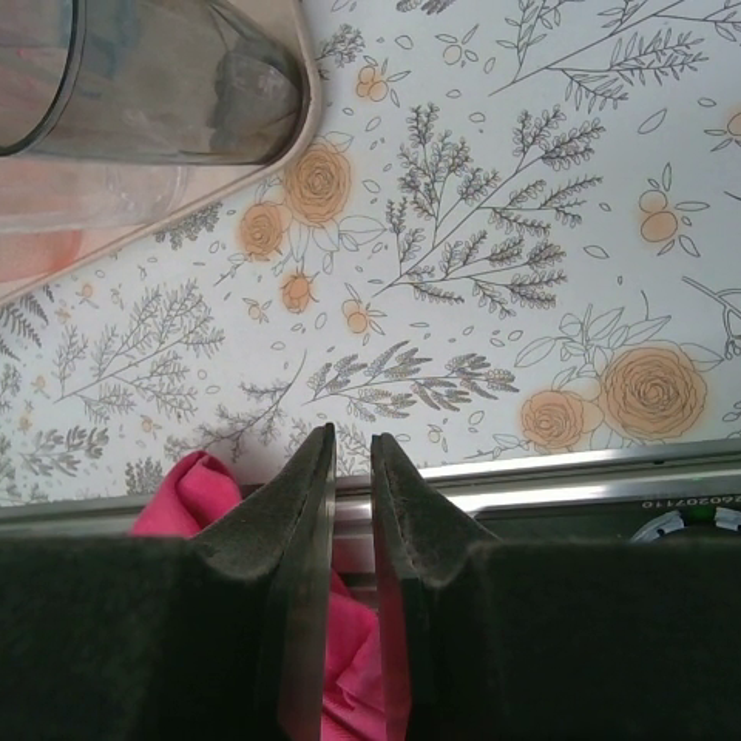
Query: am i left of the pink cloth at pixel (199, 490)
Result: No
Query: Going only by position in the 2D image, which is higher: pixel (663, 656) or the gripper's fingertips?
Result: The gripper's fingertips are higher in the 2D image.
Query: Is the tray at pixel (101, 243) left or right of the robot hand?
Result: Left, as far as I can tell.
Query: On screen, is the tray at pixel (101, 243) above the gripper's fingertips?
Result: Yes.
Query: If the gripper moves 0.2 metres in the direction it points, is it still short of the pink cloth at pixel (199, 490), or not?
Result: No
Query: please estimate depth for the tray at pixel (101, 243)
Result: It's about 0.375 metres away.
